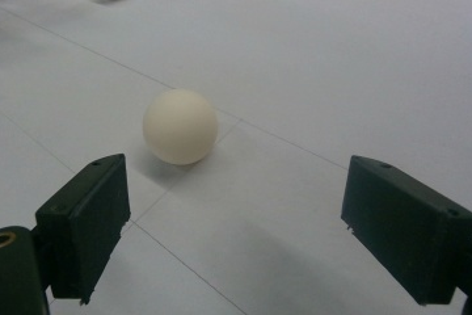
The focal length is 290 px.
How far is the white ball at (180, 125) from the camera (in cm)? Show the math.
Real size: about 3.9 cm
Endpoints: (180, 89), (180, 164)
Size in the image = 164 - 89 = 75 px
Distance = focal length * real size / size in the image = 290 * 3.9 / 75 = 15.1 cm
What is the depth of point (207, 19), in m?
0.286
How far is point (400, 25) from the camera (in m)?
0.260
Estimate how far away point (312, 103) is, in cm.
19.5
